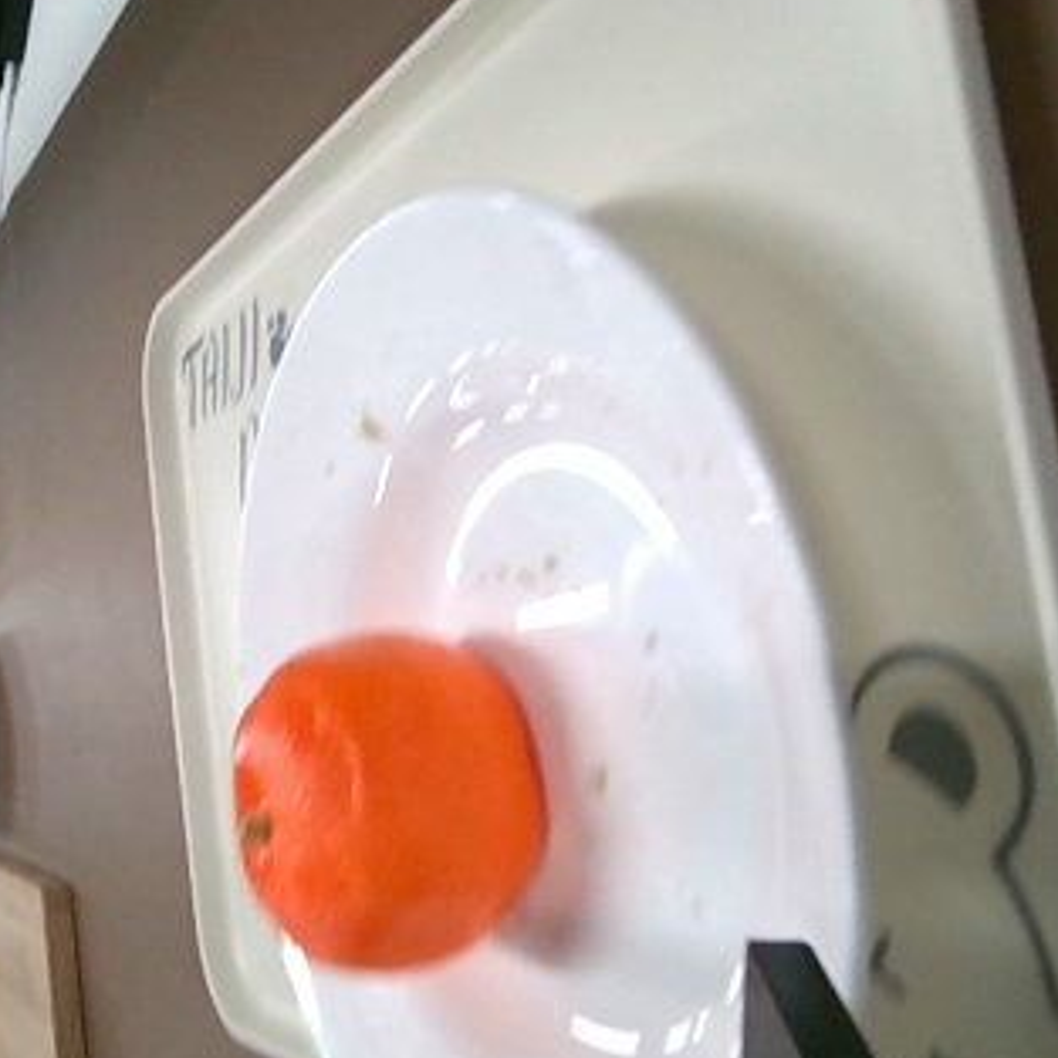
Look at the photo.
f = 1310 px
Input: Between the plate located at (x=508, y=468) and the tray located at (x=721, y=55), what's closest to the camera?
Output: the tray
Input: Give an estimate of the distance between the tray located at (x=721, y=55) and the plate located at (x=508, y=468). A rough figure will do.
Output: 99 mm
Input: How wide must the gripper open to fit around the orange located at (x=390, y=792)? A rough figure will do.
Output: 66 mm
